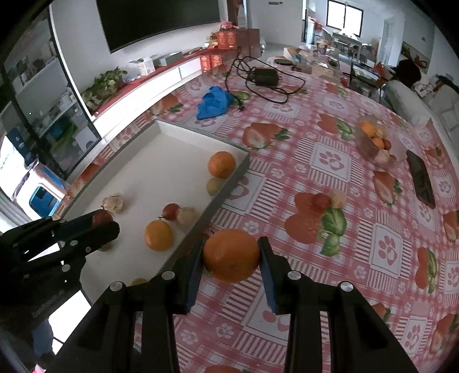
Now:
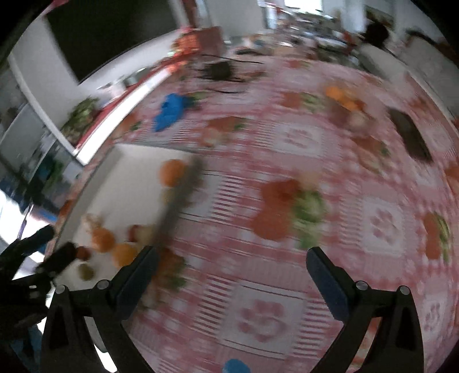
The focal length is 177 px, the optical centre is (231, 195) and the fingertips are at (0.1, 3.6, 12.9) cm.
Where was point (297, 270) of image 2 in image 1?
[318, 271]
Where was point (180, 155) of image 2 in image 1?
[231, 149]
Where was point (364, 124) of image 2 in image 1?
[385, 161]
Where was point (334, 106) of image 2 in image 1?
[363, 138]
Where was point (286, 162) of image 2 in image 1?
[319, 179]
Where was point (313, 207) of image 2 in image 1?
[338, 222]
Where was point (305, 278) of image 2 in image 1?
[323, 279]
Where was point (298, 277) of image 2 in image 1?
[318, 277]
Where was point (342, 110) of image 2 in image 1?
[370, 145]
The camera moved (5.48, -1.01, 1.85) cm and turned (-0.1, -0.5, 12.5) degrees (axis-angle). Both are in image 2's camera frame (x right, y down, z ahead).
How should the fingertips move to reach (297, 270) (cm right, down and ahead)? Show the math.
In image 1: (318, 271)
Lens distortion: too large to triangulate
Depth by eye ≈ 15.5 cm
Right of the camera ≈ 6.6 cm
Down from the camera ≈ 7.4 cm
Offset = (right, down, depth) - fingertips = (6.6, 7.4, 15.5) - (0.1, 3.6, 12.9) = (6.5, 3.8, 2.6) cm
Is that point where the fingertips would close? no
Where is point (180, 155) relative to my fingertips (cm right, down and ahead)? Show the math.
In image 1: (231, 149)
Lens distortion: small
Without the rotation = (231, 149) rotated by (0.1, 0.5, -12.5) degrees = (223, 150)
Shift in x = 223 - 180 = 43 px
Pixels from centre = 223 - 231 = -8 px
Depth = (focal length × move right - pixels from centre × move ahead) / shift = (177 × 5.48 - (-8) × 1.85) / 43 = (969.96 - (-14.8)) / 43 = 984.76 / 43 = 22.9 cm
Right of the camera ≈ -6.9 cm
Down from the camera ≈ -5.5 cm
Offset = (right, down, depth) - fingertips = (-6.9, -5.5, 22.9) - (0.1, 3.6, 12.9) = (-7.0, -9.1, 10.0) cm
Is that point where the fingertips would close? no
